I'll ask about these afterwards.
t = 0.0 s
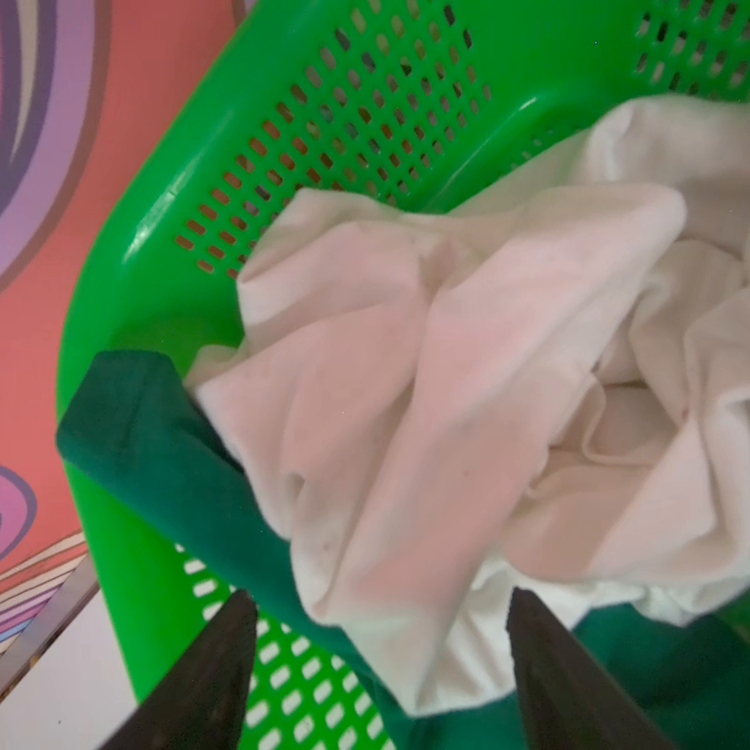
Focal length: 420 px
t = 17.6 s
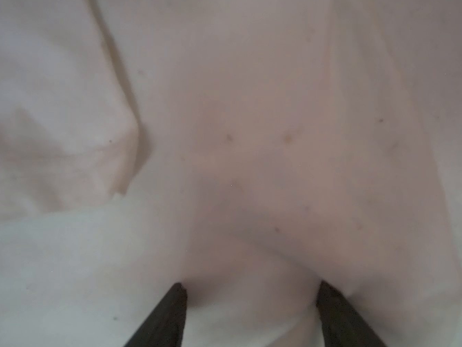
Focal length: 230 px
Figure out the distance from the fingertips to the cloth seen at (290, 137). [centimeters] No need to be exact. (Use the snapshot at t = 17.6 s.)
6 cm
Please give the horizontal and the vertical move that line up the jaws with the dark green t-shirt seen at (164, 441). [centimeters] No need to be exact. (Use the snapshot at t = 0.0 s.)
left: 7 cm, up: 1 cm
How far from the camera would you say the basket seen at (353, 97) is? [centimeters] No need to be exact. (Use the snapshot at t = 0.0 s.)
15 cm
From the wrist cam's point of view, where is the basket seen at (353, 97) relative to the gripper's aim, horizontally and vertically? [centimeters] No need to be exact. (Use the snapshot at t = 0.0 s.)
left: 1 cm, up: 10 cm
